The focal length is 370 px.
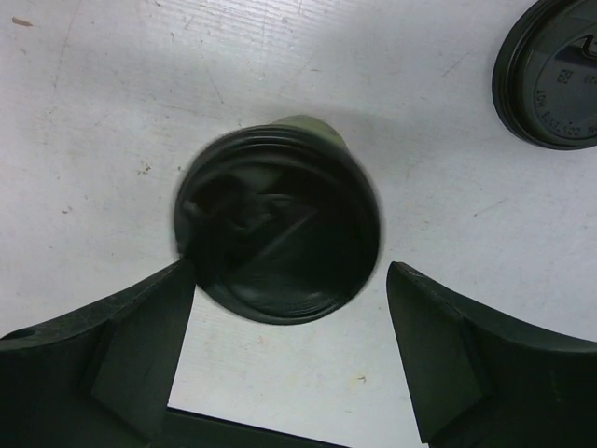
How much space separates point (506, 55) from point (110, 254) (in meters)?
0.314

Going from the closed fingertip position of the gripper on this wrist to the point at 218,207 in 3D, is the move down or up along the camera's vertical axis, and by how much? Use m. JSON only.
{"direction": "up", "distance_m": 0.024}

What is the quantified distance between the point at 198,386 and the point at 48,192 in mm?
228

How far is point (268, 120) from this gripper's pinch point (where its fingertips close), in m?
0.127

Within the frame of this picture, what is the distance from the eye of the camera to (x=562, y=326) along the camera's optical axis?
0.294m

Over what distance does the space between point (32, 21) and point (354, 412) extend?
1.344 ft

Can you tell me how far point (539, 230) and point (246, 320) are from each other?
0.787 ft

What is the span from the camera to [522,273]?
276mm

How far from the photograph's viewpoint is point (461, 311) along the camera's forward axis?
3.60 inches

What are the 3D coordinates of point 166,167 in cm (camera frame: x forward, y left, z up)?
(26.4, 9.4, 4.0)

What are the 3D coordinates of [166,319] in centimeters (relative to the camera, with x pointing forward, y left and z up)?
(11.6, 4.1, -3.1)

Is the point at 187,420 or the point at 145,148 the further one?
the point at 187,420

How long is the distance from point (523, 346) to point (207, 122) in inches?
8.89

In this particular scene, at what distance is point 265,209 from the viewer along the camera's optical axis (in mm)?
133

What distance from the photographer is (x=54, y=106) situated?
25.0 cm

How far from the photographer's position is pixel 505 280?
280 millimetres

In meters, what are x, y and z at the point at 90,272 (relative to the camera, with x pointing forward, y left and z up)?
(0.314, 0.177, -0.042)

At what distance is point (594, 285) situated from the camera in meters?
0.275

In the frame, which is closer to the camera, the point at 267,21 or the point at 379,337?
the point at 267,21

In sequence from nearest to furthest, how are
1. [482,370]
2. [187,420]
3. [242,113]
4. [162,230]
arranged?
[482,370] < [242,113] < [162,230] < [187,420]

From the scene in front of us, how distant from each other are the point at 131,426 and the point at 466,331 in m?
0.085

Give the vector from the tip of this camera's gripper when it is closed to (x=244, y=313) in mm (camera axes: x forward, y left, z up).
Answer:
(2, 18, -18)

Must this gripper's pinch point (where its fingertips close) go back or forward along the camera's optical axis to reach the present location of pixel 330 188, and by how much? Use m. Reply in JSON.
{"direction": "back", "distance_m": 0.019}

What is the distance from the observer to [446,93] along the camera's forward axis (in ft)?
0.736

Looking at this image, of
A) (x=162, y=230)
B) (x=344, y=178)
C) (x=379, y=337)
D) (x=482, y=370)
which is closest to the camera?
(x=482, y=370)

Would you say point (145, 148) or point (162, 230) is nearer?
point (145, 148)

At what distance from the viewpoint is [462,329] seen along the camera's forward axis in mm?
83
